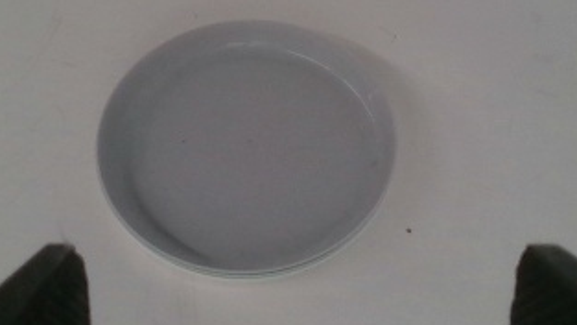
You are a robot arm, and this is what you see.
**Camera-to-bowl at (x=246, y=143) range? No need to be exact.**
The bowl at (x=246, y=143) has a depth from the camera of 53 centimetres.

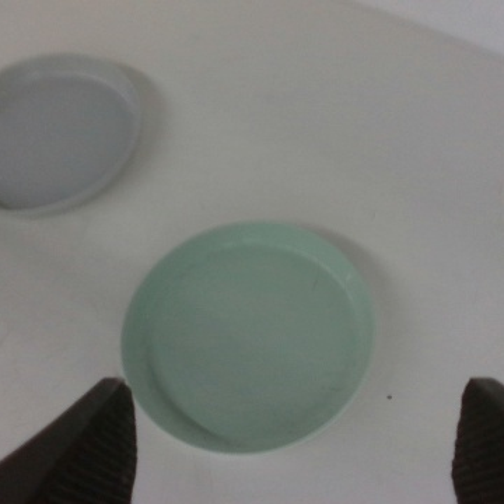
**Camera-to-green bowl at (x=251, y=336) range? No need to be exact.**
The green bowl at (x=251, y=336) has a depth from the camera of 47 centimetres.

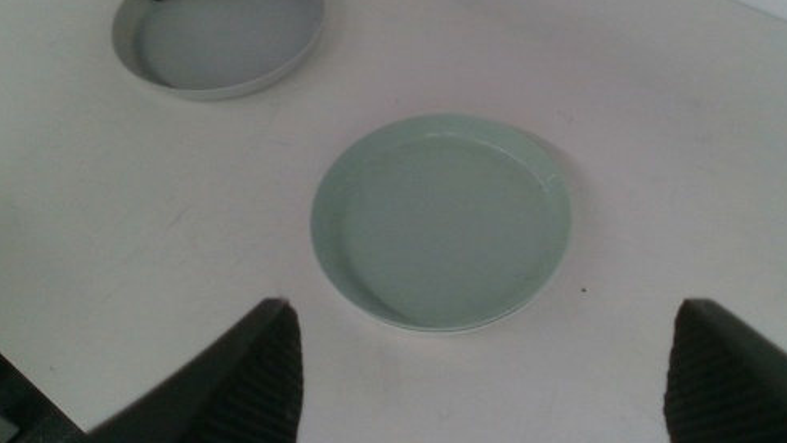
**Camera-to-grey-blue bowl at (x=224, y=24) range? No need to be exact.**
The grey-blue bowl at (x=224, y=24) has a depth from the camera of 67 centimetres.

